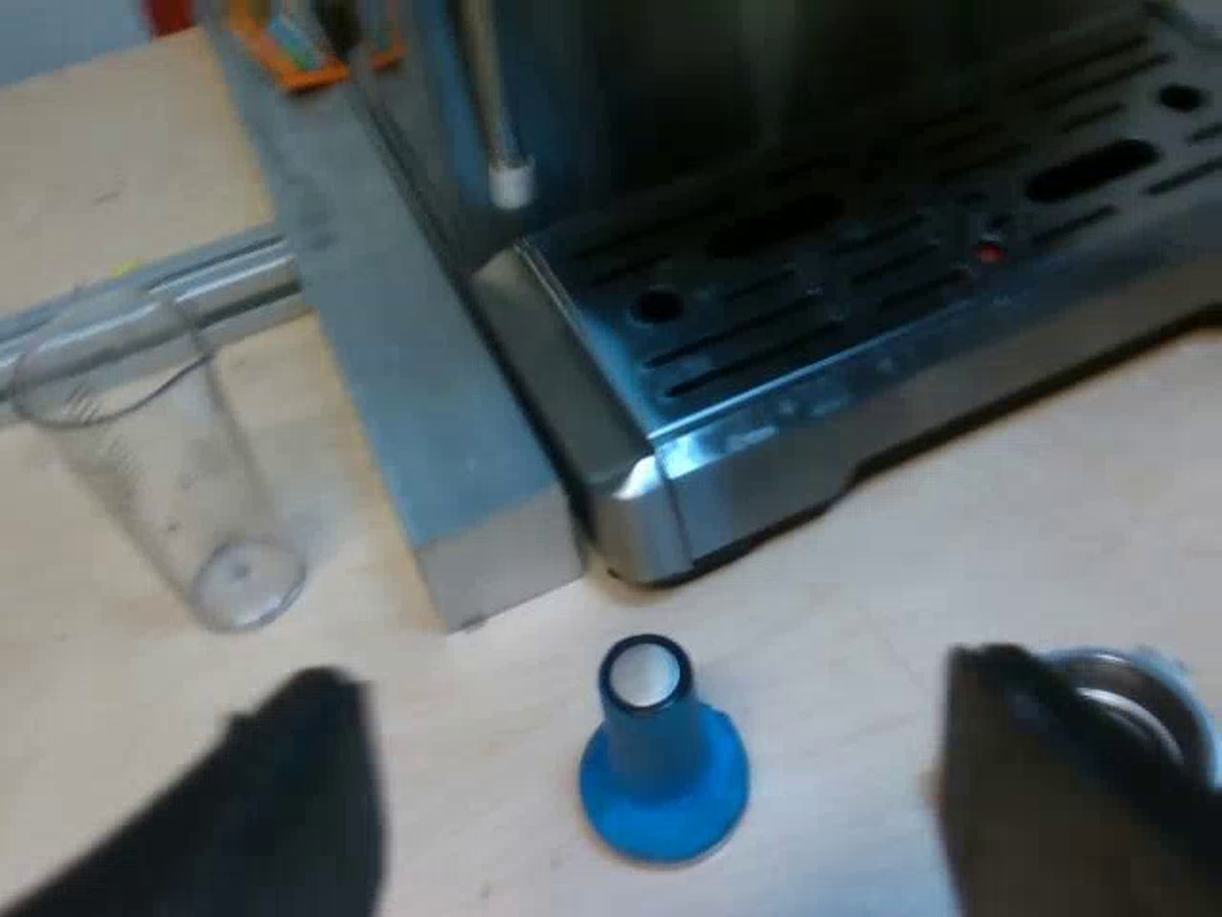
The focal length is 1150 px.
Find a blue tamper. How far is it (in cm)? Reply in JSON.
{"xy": [661, 753], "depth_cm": 30.4}
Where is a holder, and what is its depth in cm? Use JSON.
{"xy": [1142, 703], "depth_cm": 32.2}
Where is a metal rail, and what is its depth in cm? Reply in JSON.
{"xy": [212, 277], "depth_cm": 48.5}
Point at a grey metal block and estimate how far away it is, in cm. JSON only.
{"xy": [411, 419], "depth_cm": 38.8}
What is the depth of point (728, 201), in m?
0.437
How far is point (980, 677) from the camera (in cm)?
10.8
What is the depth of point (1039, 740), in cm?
9.6
